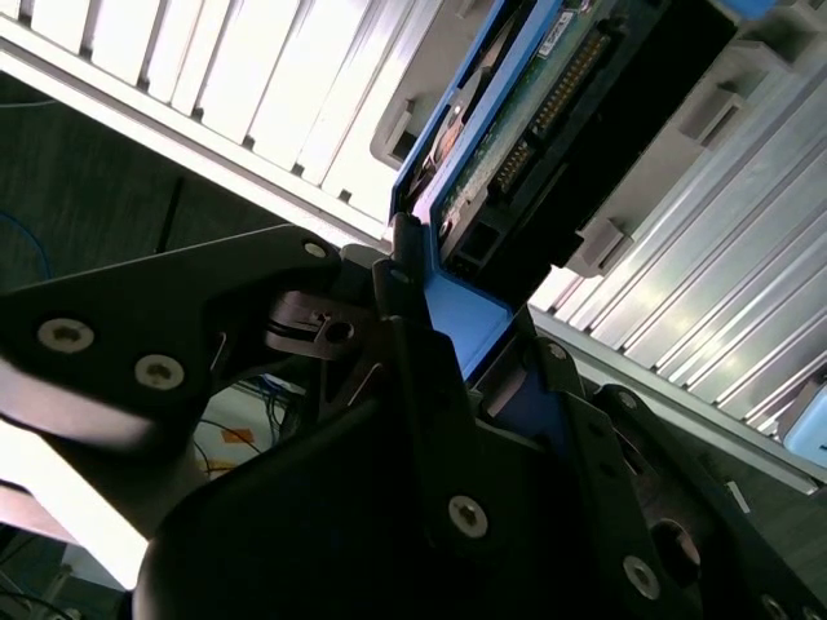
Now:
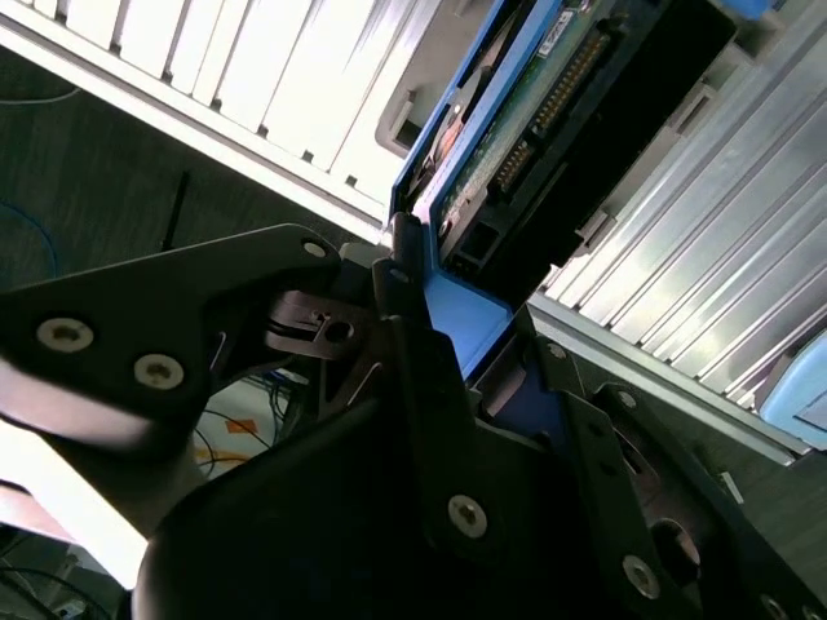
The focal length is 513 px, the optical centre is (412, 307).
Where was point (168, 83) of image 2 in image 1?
[144, 90]
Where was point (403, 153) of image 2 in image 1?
[400, 163]
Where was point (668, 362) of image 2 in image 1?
[685, 387]
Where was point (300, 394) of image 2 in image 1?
[297, 405]
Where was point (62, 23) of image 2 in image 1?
[27, 25]
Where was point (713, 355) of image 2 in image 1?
[733, 380]
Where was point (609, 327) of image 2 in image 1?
[622, 351]
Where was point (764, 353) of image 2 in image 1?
[787, 378]
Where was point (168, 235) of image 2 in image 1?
[161, 242]
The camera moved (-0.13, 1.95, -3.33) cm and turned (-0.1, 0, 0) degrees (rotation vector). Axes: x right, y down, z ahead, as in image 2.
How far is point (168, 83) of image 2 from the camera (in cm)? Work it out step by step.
In image 1: (144, 90)
Lens distortion: small
Without the rotation = (144, 90) rotated by (0.1, 0, 0) degrees = (144, 89)
Disparity in x = 144 - 168 = -24 px
Pixels from centre = 144 - 412 = -268 px
Depth = (focal length · move right - pixels from centre · move ahead) / disparity = (513 · (-0.13) - (-268) · (-3.33)) / (-24) = (-66.69 - 892.44) / (-24) = -959.13 / (-24) = 40.0 cm
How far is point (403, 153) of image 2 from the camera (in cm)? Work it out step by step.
In image 1: (400, 163)
Lens distortion: small
Without the rotation = (400, 163) rotated by (0.1, 0, 0) degrees = (400, 162)
Disparity in y = 162 - 153 = 9 px, too small to triangulate
Estimated depth ≈ 39.7 cm
